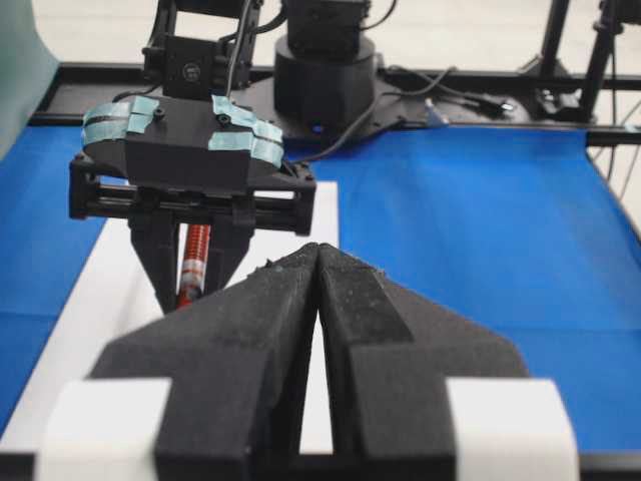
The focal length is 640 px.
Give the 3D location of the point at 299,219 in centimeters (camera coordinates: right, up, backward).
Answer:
(-0.5, 1.0, -38.4)

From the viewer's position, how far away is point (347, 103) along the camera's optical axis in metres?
0.71

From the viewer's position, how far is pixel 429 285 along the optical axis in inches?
20.58

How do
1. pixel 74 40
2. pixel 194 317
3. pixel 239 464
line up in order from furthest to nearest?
pixel 74 40 → pixel 194 317 → pixel 239 464

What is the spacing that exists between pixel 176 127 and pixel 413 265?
0.29 metres

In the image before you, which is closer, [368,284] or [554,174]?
[368,284]

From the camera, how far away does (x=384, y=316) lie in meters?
0.07

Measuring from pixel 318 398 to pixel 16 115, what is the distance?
50.0 centimetres

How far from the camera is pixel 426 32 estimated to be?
2.92 metres

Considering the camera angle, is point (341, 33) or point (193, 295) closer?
point (193, 295)

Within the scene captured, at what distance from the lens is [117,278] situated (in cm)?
52.2

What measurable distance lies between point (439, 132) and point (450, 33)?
2389mm

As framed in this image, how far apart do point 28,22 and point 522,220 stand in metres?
0.60

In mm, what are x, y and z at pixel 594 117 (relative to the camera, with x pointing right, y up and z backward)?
(344, 144, -764)

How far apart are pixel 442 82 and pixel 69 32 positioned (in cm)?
241.4

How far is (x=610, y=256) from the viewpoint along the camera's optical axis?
0.56 metres

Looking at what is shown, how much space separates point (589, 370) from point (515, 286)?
9.5 cm

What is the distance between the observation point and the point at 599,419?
0.42 meters

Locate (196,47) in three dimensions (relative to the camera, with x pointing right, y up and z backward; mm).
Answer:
(-62, 104, -351)

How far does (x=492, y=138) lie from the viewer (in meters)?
0.73

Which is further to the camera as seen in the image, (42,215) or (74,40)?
(74,40)

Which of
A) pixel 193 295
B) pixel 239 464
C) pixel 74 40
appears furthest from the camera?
pixel 74 40

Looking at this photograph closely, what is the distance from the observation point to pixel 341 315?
7.4cm
